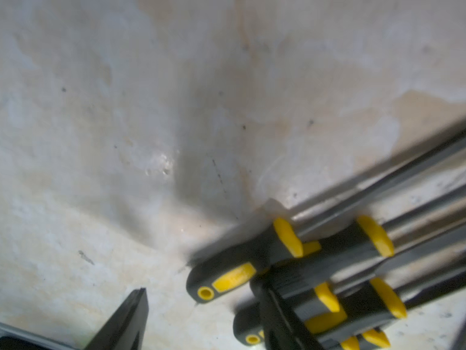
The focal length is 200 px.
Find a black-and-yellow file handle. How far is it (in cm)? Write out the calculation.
Pixel: (227, 270)
Edge pixels: (186, 286), (296, 235)
Span in pixels = sqrt((296 - 186)^2 + (286 - 235)^2) = 121 px
True span: about 6.4 cm
Depth = focal length * true span / span in pixels = 200 * 6.4 / 121 = 10.6 cm
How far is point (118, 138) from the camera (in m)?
0.089
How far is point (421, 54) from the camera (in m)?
0.063
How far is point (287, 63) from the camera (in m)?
0.069
